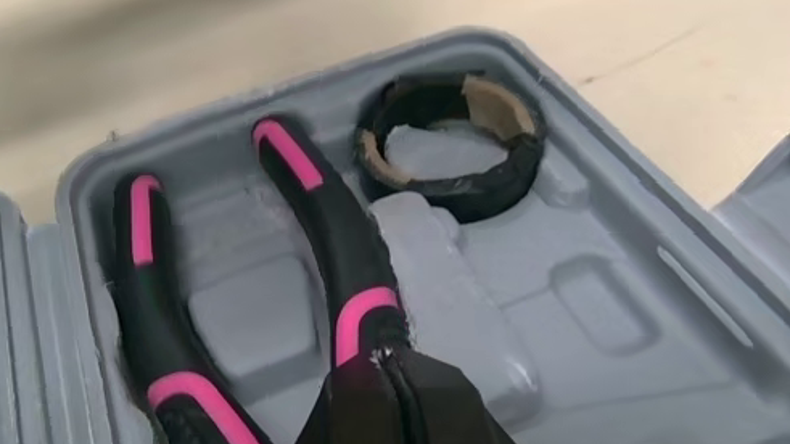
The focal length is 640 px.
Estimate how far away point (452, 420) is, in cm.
7.2
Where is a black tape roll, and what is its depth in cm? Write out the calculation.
Location: (452, 142)
Edges: (361, 121), (538, 164)
Size in pixels = sqrt((538 - 361)^2 + (164 - 121)^2) = 182 px
Actual size: about 4.2 cm
Depth = focal length * actual size / size in pixels = 640 * 4.2 / 182 = 14.8 cm
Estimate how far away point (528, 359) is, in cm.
11.2
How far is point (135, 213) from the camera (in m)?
0.138
